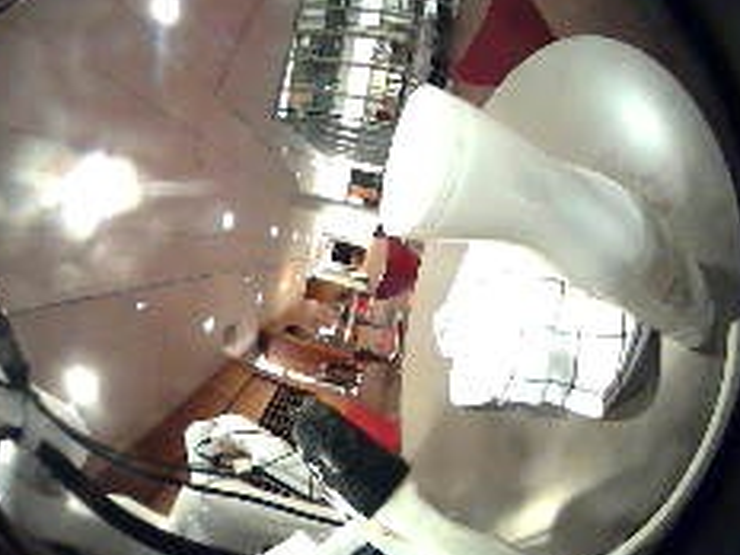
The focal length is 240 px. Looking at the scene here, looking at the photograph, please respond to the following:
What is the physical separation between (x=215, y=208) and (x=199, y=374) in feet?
9.136

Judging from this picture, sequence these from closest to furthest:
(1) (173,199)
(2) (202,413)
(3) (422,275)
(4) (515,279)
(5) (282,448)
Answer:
1. (4) (515,279)
2. (5) (282,448)
3. (3) (422,275)
4. (1) (173,199)
5. (2) (202,413)

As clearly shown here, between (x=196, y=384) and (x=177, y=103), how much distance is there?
413.2cm

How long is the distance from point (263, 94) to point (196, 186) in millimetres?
2009

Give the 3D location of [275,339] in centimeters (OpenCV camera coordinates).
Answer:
(-237.0, 164.4, 586.3)

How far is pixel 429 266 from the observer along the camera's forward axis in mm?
843

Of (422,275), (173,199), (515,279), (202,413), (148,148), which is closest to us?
(515,279)

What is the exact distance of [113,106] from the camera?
0.898m

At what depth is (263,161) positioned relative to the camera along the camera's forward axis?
12.045 ft

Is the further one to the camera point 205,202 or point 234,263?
point 234,263

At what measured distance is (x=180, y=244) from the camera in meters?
2.319

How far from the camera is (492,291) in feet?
1.296

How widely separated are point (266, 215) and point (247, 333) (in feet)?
8.457

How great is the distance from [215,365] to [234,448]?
4.285 meters

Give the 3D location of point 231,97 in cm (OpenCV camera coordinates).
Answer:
(-167.5, -238.8, 232.7)

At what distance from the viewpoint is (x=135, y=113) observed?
3.752ft

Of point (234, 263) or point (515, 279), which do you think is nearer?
point (515, 279)

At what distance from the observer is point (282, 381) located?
4.559 meters

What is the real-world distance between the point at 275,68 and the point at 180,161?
8.579 feet

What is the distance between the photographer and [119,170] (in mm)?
1215

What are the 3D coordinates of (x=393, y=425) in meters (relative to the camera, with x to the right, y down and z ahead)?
(0.194, 0.965, 1.479)

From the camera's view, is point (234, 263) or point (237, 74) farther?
point (234, 263)

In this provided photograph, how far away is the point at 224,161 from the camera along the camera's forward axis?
8.843 feet
